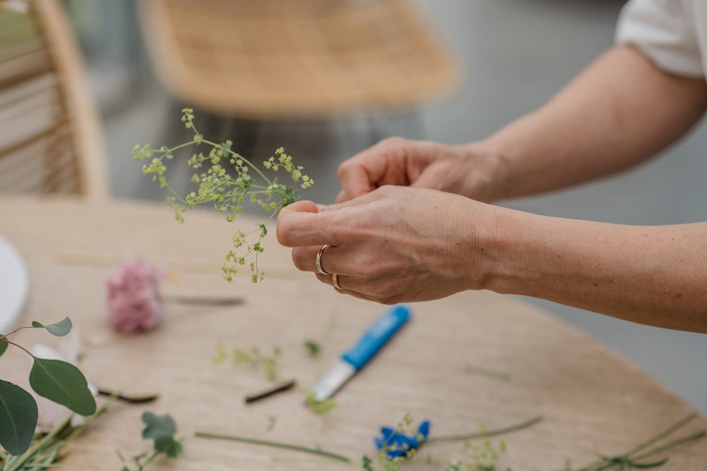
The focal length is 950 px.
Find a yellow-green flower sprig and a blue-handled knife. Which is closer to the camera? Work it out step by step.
Yellow-green flower sprig: pixel (227, 189), depth ~ 53.5 cm
Blue-handled knife: pixel (361, 352), depth ~ 64.8 cm
Depths: 53.5 < 64.8
Answer: yellow-green flower sprig
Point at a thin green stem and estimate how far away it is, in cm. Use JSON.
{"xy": [274, 444], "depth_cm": 58.4}
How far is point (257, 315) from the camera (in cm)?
69.4
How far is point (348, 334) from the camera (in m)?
0.68
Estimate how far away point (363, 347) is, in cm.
65.2
